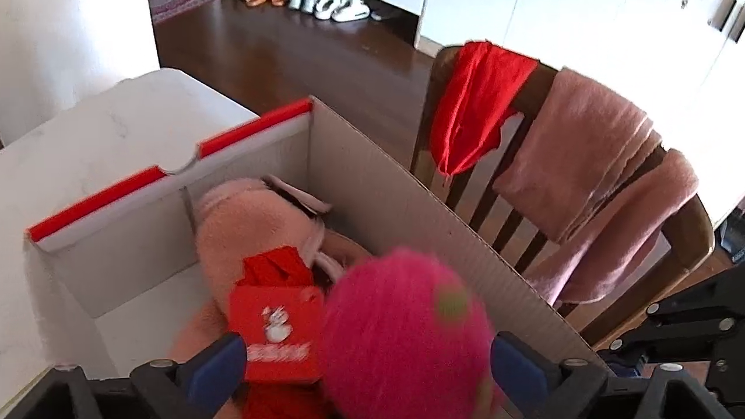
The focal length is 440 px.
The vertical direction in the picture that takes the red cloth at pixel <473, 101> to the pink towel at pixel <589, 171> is down.
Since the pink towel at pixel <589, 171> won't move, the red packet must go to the right in the image to meet it.
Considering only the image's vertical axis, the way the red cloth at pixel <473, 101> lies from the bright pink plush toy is up.
